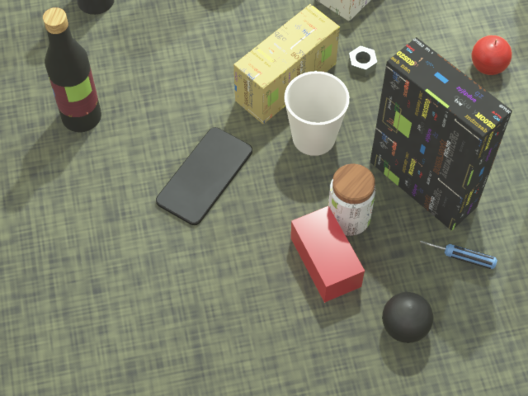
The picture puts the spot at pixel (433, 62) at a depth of 1.31 meters.
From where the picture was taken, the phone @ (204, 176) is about 1.51 meters away.
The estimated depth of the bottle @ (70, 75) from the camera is 1.43 meters.
